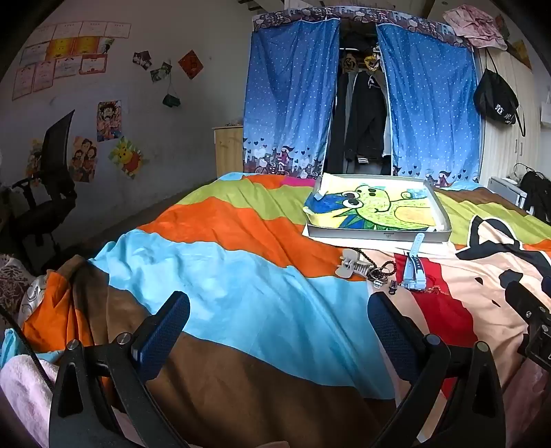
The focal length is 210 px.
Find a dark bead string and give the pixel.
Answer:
(382, 271)

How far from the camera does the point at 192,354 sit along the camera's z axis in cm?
20.0

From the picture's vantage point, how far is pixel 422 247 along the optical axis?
402mm

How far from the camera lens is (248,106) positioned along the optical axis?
1275mm

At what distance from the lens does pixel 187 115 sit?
2.040m

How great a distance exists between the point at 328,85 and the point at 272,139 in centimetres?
53.1

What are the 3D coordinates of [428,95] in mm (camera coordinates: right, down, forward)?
(916, -825, 826)

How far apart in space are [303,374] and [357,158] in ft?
4.474

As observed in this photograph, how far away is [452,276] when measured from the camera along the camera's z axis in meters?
0.328

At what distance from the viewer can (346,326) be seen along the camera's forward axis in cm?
25.6

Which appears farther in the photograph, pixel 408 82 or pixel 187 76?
pixel 187 76

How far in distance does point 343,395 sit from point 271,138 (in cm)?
143.8

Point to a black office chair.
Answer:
(48,193)

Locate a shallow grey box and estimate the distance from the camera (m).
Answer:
(379, 235), 0.419 m

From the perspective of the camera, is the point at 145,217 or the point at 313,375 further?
the point at 145,217

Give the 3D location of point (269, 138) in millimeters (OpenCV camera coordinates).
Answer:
(-51, -644, 1350)

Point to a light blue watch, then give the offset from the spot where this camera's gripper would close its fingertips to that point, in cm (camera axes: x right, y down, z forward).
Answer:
[414,265], offset (25.9, 2.8, 20.4)

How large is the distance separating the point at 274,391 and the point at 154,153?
7.489ft

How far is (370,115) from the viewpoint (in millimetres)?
1067

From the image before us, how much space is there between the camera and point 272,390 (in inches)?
6.81

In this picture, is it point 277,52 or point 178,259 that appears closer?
point 178,259
